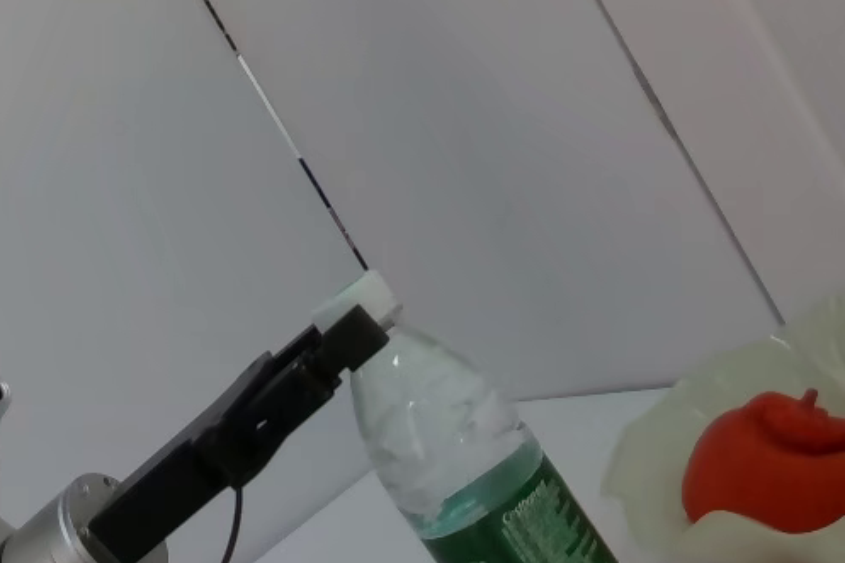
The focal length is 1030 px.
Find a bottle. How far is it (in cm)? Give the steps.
Location: (465, 472)
Endpoints: (417, 533), (541, 450)
Size in pixels = √((541 - 417)² + (533 - 450)²) = 149 px
Actual size ≈ 5.7 cm
Depth = focal length × actual size / size in pixels = 1030 × 5.7 / 149 = 39.4 cm
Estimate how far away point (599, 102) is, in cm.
66.4
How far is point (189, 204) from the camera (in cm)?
95.2
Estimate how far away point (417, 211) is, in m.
0.890
